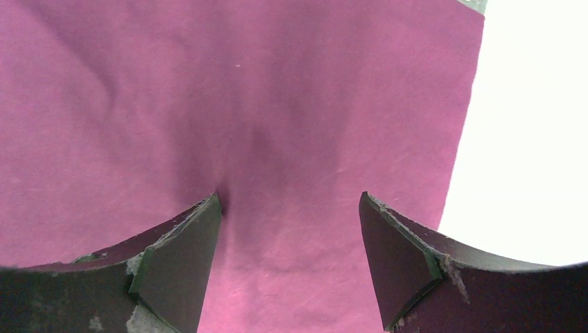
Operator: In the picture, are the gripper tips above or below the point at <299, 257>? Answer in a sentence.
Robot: In the picture, the gripper tips are above the point at <299, 257>.
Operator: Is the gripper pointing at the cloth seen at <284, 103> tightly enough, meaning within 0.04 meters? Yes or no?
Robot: Yes.
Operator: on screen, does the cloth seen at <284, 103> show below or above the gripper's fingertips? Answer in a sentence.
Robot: The cloth seen at <284, 103> appears above the gripper's fingertips in the picture.
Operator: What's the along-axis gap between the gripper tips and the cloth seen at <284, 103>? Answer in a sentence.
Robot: That'd be 0.046 meters.
